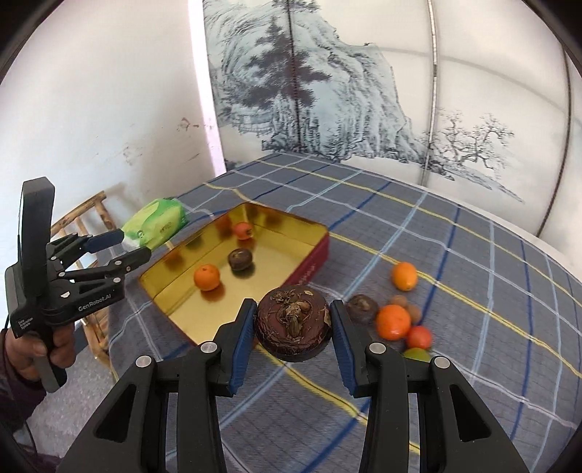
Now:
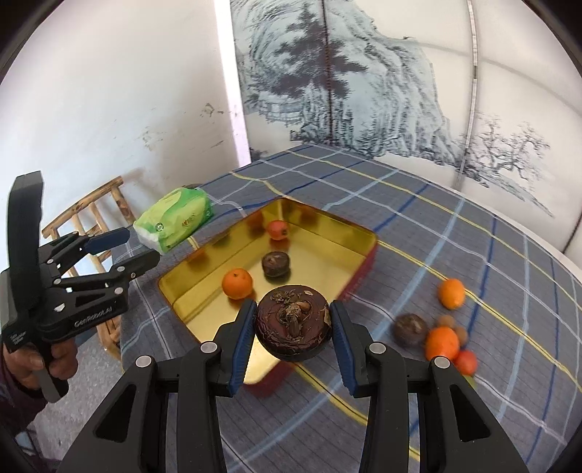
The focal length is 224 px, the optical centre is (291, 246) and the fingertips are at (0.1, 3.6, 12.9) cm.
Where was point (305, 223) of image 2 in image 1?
[270, 225]
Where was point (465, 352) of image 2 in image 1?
[417, 328]
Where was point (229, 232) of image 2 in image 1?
[200, 235]
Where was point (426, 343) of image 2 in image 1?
[376, 320]
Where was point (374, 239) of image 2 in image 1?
[325, 232]
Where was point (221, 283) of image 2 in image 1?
[193, 278]
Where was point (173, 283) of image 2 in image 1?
[153, 280]
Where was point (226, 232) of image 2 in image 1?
[197, 234]
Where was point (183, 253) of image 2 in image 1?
[160, 254]
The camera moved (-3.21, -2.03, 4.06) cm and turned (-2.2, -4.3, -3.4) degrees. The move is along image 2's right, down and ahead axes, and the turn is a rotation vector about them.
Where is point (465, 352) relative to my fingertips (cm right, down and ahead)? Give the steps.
Match in image 1: (417, 328)
Lens distortion: too large to triangulate
Depth by eye ≈ 16.3 cm
Right of the camera ≈ 18.3 cm
Down from the camera ≈ 11.2 cm
Offset = (right, down, depth) - fingertips = (18.3, 11.2, 16.3) - (0.1, 3.6, 12.9) = (18.2, 7.6, 3.4) cm
Would closing now pinch that exact spot? no
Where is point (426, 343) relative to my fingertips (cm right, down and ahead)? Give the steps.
Match in image 1: (376, 320)
Lens distortion: too large to triangulate
Depth by eye ≈ 18.7 cm
Right of the camera ≈ 14.1 cm
Down from the camera ≈ 10.2 cm
Offset = (right, down, depth) - fingertips = (14.1, 10.2, 18.7) - (0.1, 3.6, 12.9) = (14.0, 6.6, 5.8) cm
Would closing now pinch that exact spot? no
